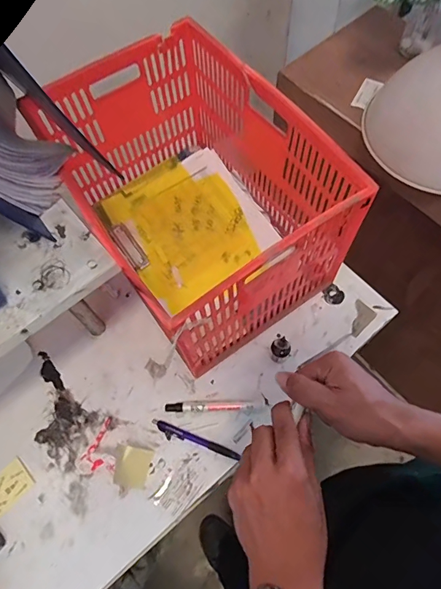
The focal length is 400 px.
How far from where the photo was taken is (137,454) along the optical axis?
1.804 feet

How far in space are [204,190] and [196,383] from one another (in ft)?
1.102

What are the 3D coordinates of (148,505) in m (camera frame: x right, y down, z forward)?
(-0.099, 0.290, 0.551)

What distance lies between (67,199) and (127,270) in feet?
0.441

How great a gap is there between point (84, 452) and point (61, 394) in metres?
0.097

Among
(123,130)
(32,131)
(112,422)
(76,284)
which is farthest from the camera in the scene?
(123,130)

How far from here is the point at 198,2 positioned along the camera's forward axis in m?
1.023

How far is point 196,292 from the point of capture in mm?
644

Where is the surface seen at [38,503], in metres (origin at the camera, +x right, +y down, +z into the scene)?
(-0.249, 0.286, 0.550)

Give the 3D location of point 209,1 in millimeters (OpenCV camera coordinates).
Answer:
(-28, -749, 1028)

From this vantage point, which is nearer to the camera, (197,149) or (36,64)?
(197,149)

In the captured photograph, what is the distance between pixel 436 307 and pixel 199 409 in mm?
638

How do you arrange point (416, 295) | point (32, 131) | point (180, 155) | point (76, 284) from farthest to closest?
point (416, 295) → point (180, 155) → point (32, 131) → point (76, 284)

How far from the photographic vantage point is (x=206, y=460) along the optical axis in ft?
1.849

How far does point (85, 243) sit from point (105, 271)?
4.5cm

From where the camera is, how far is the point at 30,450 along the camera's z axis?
22.75 inches

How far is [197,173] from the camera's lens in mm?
731

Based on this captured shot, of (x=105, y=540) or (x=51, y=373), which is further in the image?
(x=51, y=373)

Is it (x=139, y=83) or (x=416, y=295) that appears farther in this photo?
(x=416, y=295)

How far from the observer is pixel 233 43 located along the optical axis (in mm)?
1112

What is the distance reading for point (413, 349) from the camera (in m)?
1.034

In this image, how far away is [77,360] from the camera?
632mm

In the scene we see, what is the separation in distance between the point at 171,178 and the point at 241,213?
0.149 m
